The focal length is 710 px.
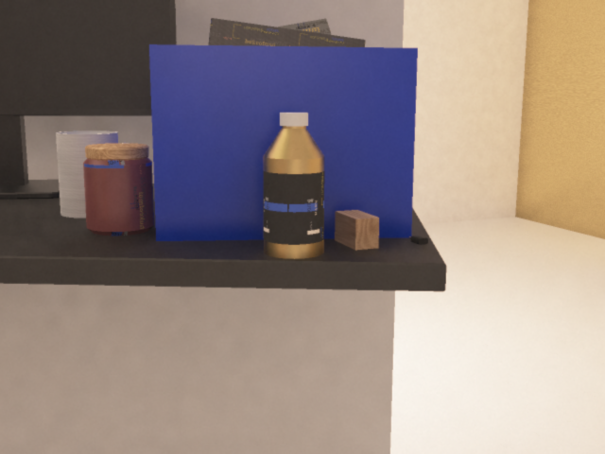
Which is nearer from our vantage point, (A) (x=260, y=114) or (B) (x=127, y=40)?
(A) (x=260, y=114)

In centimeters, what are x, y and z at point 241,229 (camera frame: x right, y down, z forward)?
(-7.1, 0.3, 82.8)

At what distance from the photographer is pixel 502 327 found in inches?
109.43

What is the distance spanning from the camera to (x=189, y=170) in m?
0.81

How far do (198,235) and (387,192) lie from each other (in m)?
0.23

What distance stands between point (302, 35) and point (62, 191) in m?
0.39

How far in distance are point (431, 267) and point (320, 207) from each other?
130 millimetres

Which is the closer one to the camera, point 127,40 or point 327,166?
point 327,166

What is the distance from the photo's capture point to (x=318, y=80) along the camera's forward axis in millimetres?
804

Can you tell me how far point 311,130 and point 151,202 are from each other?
0.720ft

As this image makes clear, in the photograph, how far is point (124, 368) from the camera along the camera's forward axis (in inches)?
62.69

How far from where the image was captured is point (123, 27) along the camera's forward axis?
1.17 m

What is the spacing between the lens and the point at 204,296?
61.02 inches

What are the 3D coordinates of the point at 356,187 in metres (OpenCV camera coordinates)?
(0.064, -0.046, 0.831)

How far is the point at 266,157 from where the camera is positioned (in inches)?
29.02

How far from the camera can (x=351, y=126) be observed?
2.680 ft

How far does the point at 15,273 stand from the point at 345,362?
93.6 centimetres

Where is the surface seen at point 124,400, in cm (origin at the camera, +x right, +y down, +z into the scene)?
(-40.1, 39.1, 160.7)

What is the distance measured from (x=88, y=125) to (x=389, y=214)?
2.875ft

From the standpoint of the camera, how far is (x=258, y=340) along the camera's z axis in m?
1.56

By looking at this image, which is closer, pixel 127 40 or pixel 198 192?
pixel 198 192
